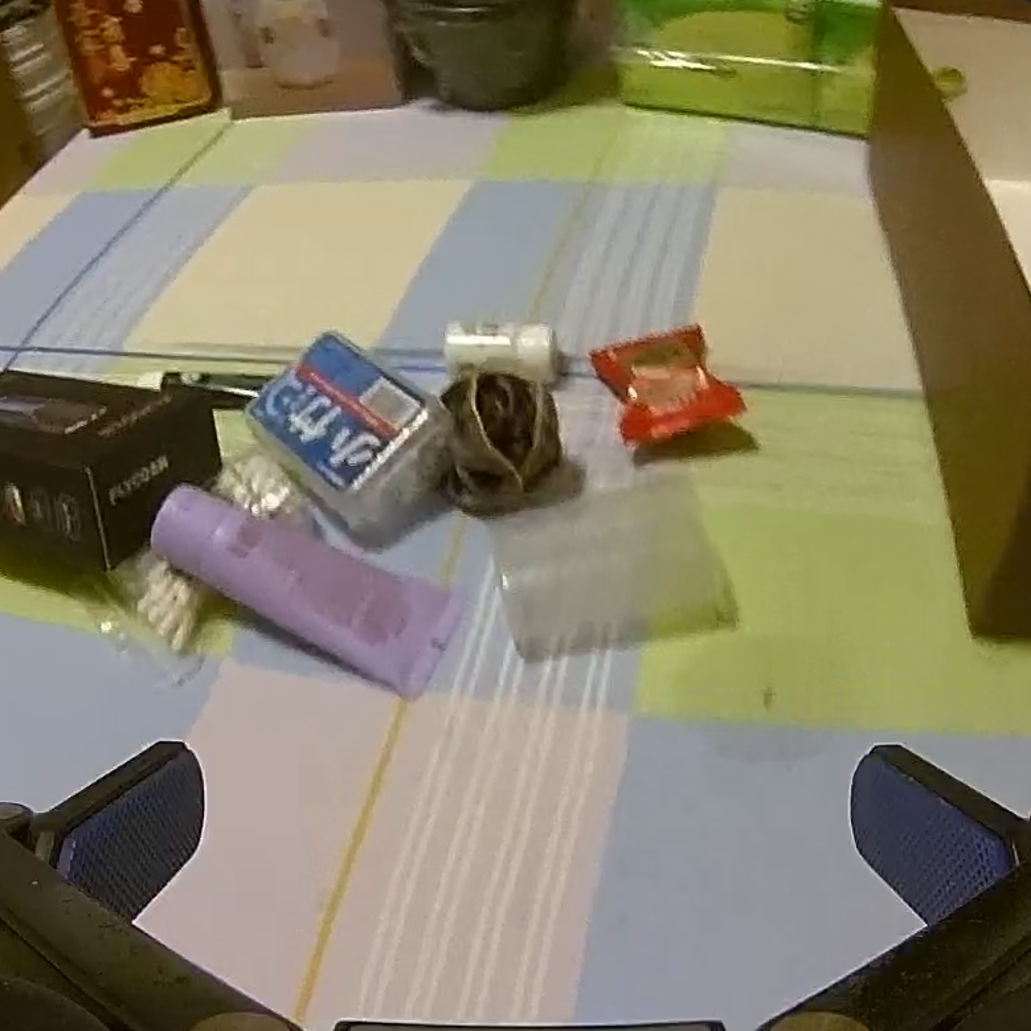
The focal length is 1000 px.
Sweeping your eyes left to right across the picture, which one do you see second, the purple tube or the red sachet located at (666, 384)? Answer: the red sachet
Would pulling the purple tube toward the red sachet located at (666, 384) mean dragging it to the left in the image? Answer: no
